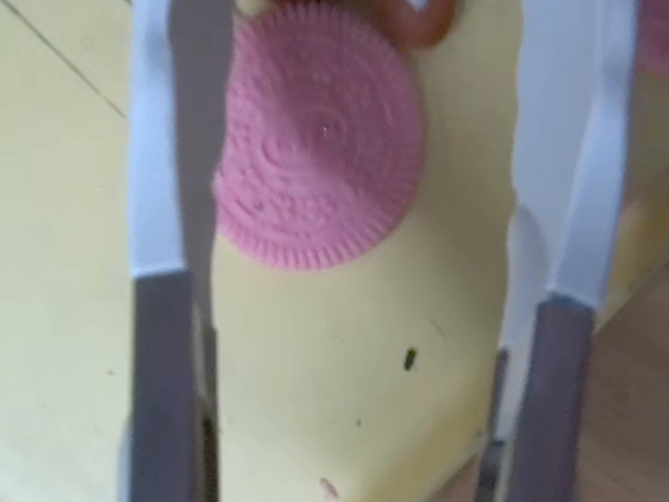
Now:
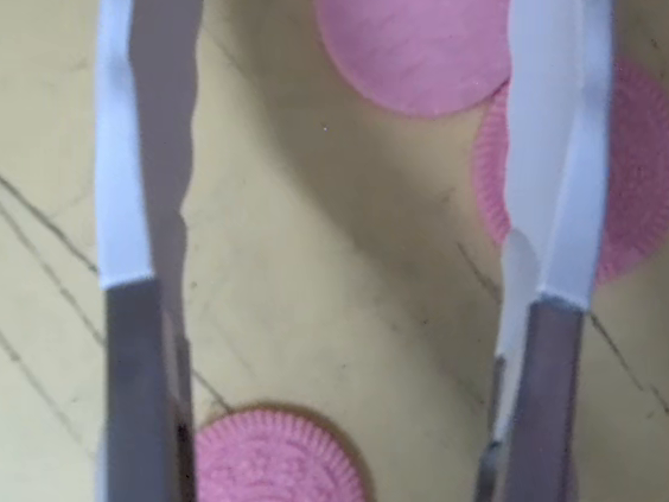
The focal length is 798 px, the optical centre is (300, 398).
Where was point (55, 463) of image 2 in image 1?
[77, 118]
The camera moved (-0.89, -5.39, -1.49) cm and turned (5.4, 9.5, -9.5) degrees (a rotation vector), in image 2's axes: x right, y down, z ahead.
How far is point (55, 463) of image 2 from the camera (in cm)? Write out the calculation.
In image 1: (77, 118)
Lens distortion: small, but non-square pixels can throw off triangulation
Estimated depth ≈ 15.6 cm
